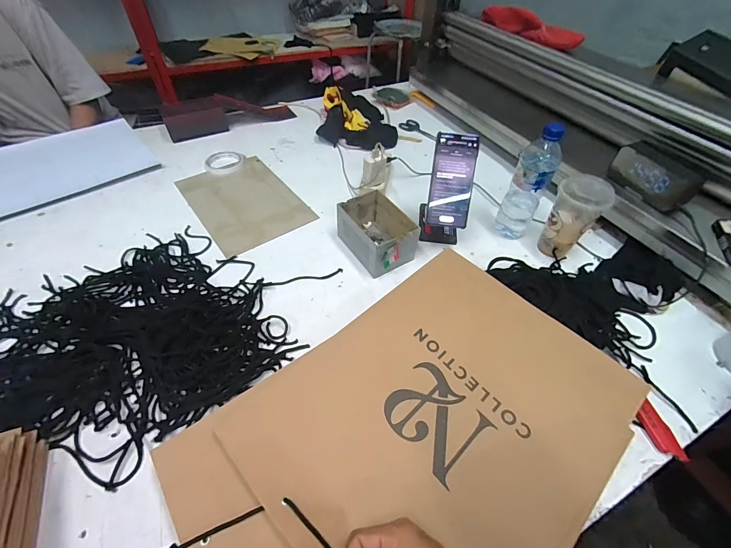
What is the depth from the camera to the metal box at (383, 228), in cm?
64.7
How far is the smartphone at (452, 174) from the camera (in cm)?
61.3
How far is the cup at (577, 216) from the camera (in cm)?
64.0
